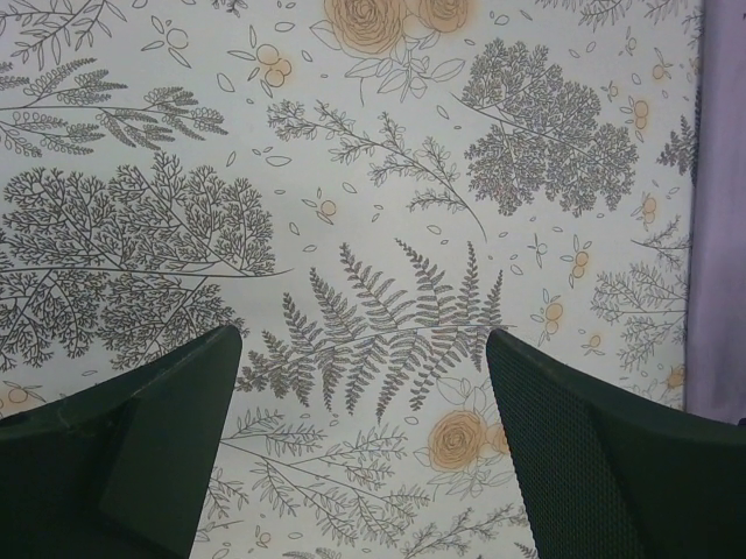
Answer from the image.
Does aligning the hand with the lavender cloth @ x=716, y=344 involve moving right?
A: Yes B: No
A

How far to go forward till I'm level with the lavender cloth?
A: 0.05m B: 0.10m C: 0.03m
B

